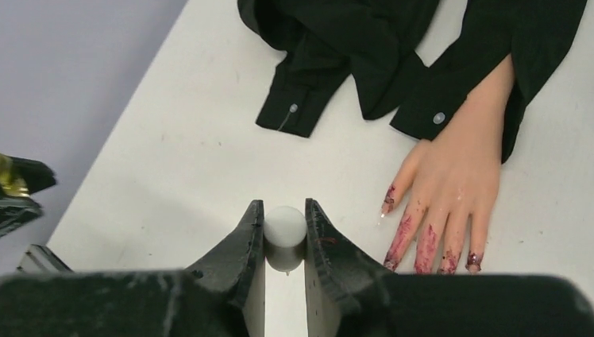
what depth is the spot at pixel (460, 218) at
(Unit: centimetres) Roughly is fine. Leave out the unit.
29
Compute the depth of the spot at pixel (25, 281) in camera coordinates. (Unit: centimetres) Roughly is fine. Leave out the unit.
3
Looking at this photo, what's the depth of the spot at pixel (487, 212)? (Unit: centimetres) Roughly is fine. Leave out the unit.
29
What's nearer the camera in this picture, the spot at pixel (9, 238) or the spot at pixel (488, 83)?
spot at pixel (488, 83)
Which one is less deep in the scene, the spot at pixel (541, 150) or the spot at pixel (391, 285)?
spot at pixel (391, 285)
